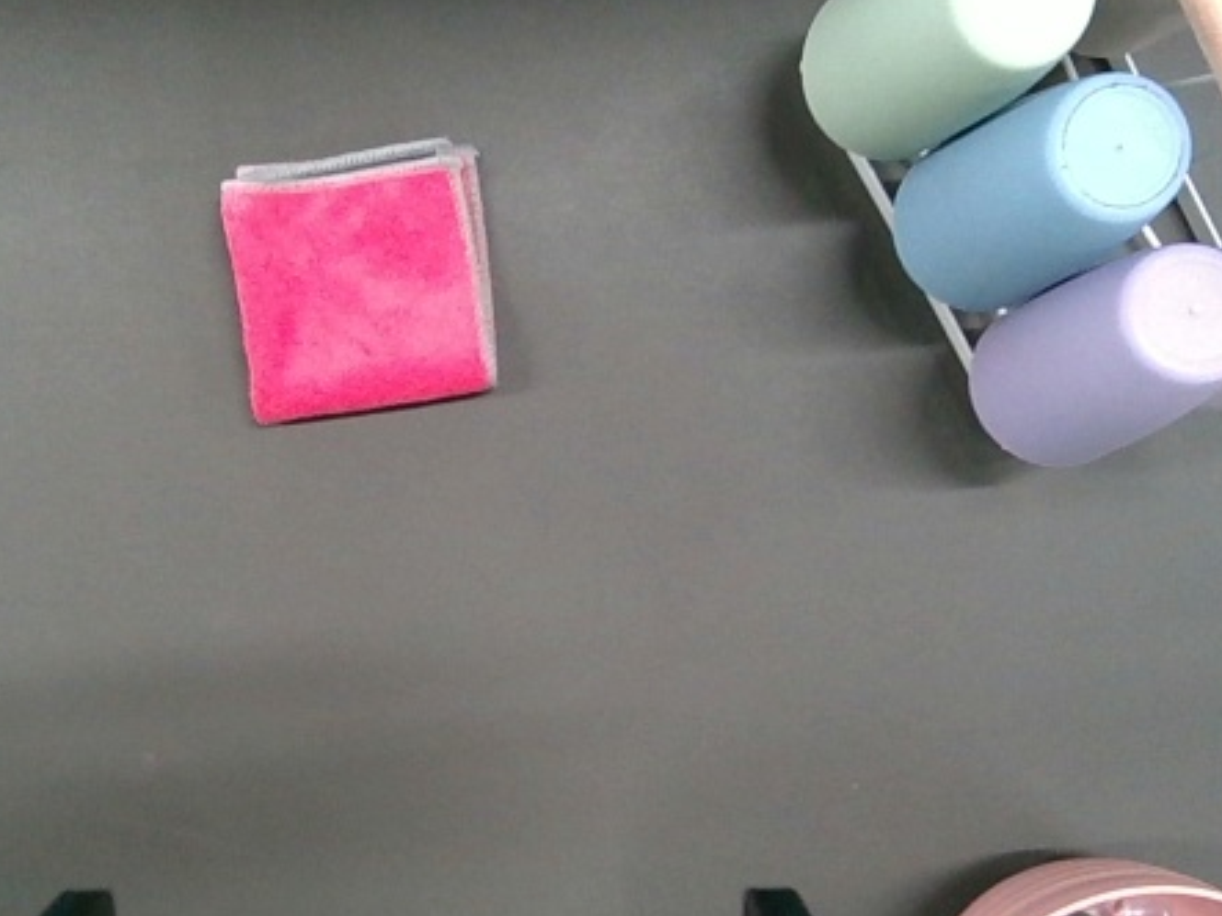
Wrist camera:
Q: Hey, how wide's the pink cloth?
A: Looks like 120 mm.
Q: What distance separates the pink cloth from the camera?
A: Its depth is about 512 mm.
